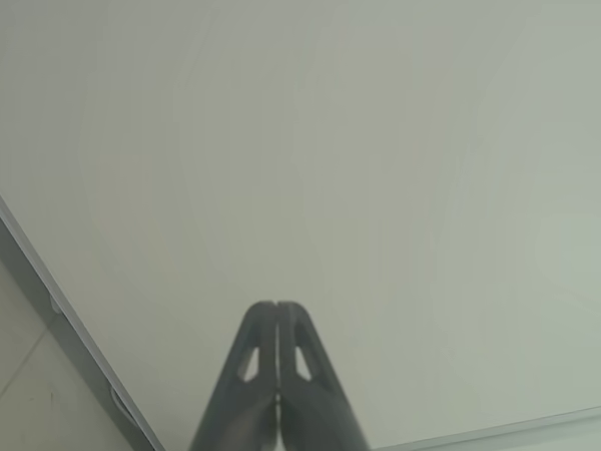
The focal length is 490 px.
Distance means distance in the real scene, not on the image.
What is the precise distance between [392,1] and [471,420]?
2.309ft

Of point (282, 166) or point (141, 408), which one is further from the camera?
point (141, 408)

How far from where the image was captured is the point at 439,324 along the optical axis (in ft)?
2.429

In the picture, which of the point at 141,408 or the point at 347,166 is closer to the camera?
the point at 347,166

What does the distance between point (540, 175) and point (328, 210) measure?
0.872 ft

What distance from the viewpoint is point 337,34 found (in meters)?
0.530

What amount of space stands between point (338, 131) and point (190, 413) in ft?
1.971

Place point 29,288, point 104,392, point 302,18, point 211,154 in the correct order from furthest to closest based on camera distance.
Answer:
point 104,392 → point 29,288 → point 211,154 → point 302,18

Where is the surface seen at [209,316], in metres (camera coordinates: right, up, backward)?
(-0.144, -0.142, -0.751)

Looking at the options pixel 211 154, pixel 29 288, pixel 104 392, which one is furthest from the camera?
pixel 104 392

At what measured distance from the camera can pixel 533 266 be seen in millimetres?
678

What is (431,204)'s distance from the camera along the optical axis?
0.636 metres

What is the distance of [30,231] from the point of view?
2.207 ft

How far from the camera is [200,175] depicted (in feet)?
2.054

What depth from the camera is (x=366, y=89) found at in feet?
1.841

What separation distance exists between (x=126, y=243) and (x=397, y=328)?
1.389ft

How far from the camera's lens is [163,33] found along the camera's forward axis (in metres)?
0.535

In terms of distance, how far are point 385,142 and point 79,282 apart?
0.492m

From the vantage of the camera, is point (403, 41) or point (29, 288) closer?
point (403, 41)

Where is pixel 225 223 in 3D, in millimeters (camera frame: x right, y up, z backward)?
(-104, 2, -663)

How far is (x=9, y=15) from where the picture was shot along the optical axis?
52.6 centimetres

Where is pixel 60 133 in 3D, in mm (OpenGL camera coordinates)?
(-302, 115, -598)

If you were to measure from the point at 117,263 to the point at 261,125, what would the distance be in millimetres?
305
